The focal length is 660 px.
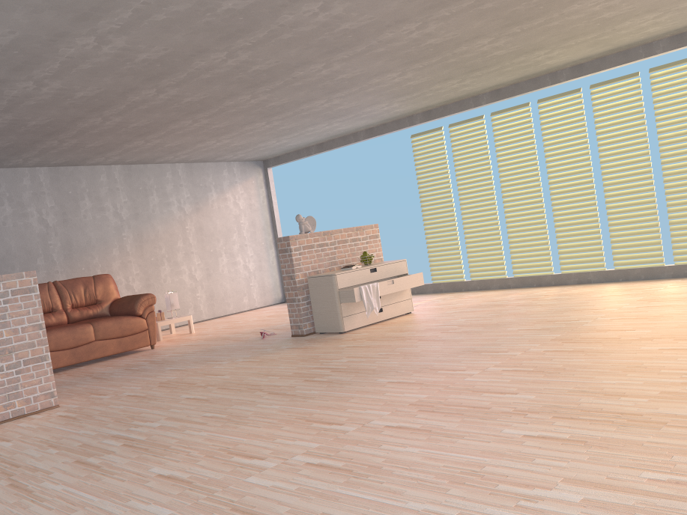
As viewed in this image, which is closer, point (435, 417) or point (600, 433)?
point (600, 433)

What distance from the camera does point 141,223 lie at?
31.8 ft

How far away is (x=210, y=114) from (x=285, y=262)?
179cm

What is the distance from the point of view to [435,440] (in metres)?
2.92

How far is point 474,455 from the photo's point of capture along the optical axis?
2.67 metres

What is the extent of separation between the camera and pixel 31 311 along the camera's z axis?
16.3ft

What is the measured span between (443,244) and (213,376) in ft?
15.0

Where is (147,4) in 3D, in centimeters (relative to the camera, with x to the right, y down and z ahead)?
(-115, -148, 391)

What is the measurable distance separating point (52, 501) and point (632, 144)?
21.6 feet

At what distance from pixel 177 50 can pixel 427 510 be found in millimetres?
3815

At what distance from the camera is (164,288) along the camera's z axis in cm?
986

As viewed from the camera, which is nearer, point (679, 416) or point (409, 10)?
point (679, 416)

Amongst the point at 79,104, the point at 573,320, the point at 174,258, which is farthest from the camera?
the point at 174,258

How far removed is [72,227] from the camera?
8946 millimetres

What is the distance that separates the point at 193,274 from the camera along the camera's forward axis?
33.6 feet

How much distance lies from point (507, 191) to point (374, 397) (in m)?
5.08

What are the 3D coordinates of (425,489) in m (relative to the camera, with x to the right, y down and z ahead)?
(0.30, 0.84, 2.39)

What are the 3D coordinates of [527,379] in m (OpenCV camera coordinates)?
(1.04, 0.69, 3.76)

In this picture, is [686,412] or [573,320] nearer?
[686,412]

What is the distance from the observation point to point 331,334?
22.1ft

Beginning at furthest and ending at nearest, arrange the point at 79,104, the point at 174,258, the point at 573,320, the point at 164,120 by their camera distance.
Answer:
1. the point at 174,258
2. the point at 164,120
3. the point at 79,104
4. the point at 573,320

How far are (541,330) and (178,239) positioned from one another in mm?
6424

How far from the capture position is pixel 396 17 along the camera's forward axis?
15.9 ft
